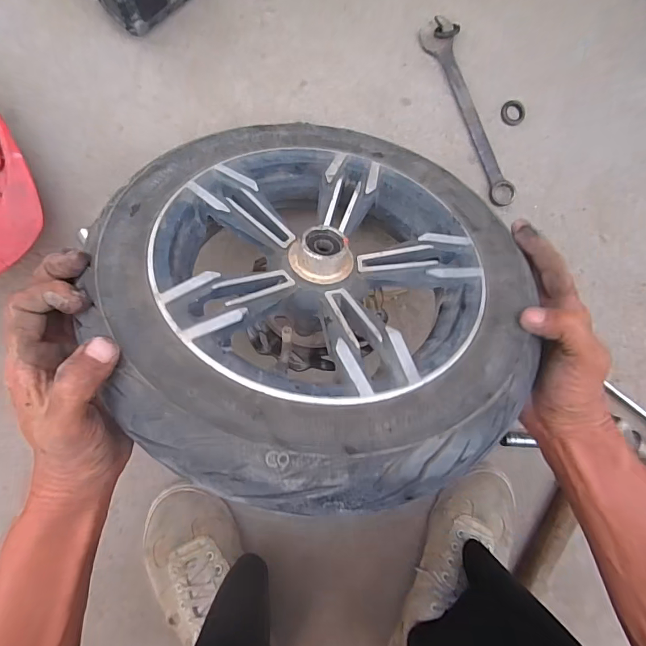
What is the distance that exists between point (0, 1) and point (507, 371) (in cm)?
65.6

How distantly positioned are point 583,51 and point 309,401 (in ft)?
1.963

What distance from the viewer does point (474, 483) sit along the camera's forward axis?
1.688ft

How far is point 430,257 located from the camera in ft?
1.203

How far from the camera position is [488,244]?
14.67 inches

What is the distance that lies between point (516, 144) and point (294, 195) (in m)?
0.314

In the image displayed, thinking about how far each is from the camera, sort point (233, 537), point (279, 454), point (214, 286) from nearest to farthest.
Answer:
point (279, 454) < point (214, 286) < point (233, 537)

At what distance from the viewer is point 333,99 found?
1.635 feet

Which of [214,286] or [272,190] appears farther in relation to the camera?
[272,190]

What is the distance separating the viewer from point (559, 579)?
56.3 cm

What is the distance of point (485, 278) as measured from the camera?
352 mm

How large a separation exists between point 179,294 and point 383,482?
189mm

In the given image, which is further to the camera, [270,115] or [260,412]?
[270,115]

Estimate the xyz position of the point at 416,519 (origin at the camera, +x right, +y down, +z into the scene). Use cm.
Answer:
(11.6, 24.5, 53.0)

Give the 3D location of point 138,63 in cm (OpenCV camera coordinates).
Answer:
(-21.5, -30.3, 46.7)

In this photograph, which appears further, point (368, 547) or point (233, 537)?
point (368, 547)

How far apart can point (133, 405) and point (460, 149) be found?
1.574ft

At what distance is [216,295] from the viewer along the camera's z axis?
1.020 feet

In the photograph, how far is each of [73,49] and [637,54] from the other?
2.336ft

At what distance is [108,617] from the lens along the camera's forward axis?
0.494 m

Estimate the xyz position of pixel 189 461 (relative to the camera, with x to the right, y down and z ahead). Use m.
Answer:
(-0.080, 0.082, 0.249)

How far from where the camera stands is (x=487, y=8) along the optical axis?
0.515m

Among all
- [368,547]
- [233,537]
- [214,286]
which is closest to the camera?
[214,286]
